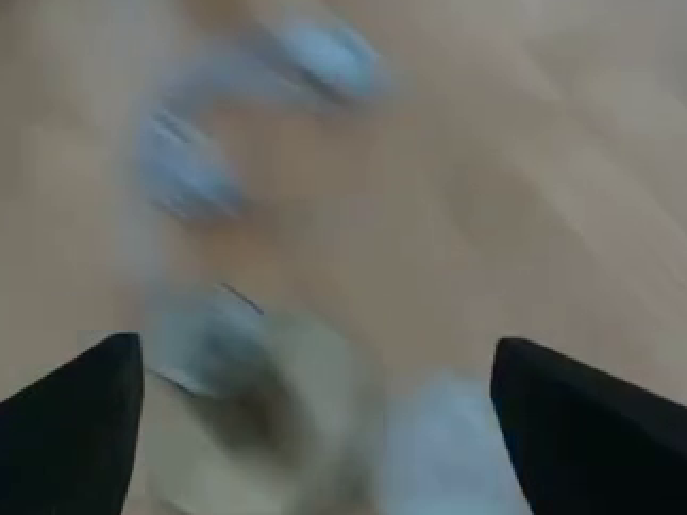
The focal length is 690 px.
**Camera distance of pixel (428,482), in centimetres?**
~25 centimetres

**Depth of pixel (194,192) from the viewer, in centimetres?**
~35 centimetres

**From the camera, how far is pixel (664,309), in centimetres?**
~28 centimetres

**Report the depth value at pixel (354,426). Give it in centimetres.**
~27 centimetres

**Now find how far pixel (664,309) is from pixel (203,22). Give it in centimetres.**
~30 centimetres

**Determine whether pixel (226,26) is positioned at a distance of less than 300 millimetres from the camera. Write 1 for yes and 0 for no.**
0

